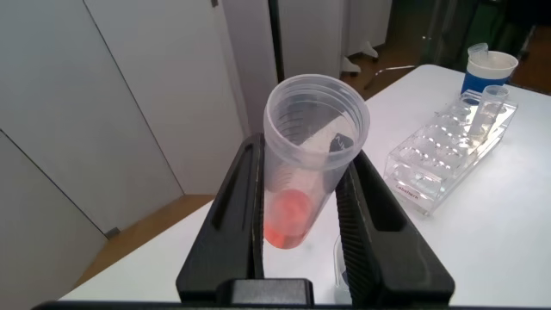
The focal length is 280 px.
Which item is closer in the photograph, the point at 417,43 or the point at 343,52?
the point at 343,52

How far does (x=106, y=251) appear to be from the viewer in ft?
4.189

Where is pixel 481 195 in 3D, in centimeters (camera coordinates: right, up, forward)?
(31.5, -6.1, 41.1)

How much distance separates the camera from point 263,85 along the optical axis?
4.201 ft

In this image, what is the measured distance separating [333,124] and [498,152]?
508 millimetres

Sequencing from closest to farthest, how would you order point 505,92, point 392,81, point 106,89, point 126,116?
point 505,92, point 106,89, point 126,116, point 392,81

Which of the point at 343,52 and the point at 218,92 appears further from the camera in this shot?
the point at 343,52

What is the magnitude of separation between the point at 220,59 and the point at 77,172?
71.9 cm

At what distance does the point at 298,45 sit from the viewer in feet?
5.426

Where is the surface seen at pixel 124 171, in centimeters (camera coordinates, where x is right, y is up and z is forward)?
(-62.6, -7.6, 118.6)

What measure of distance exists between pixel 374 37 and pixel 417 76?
1.813 metres

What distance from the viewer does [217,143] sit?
1.178 metres

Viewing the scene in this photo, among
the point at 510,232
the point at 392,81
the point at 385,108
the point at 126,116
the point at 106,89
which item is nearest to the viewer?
the point at 510,232

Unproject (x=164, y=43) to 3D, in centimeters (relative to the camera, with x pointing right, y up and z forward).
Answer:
(-34.8, 36.1, 90.3)

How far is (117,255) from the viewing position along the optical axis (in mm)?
1257

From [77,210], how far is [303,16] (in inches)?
58.00

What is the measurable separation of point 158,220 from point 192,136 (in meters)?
0.497

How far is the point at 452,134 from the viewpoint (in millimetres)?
423

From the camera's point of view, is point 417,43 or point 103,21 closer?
point 103,21

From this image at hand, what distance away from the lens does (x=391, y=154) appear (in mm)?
397

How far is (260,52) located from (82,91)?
0.680 metres

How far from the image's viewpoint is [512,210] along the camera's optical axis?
387mm

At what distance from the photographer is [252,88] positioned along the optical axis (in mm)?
1283
